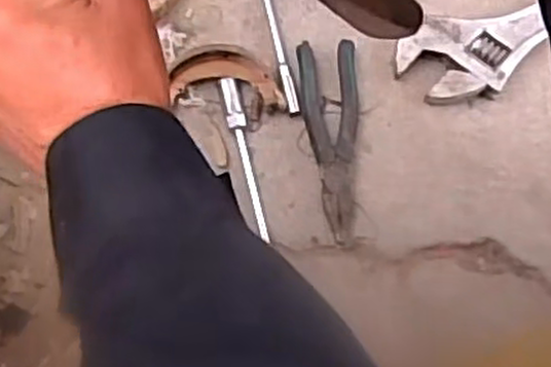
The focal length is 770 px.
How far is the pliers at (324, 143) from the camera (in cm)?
68.8
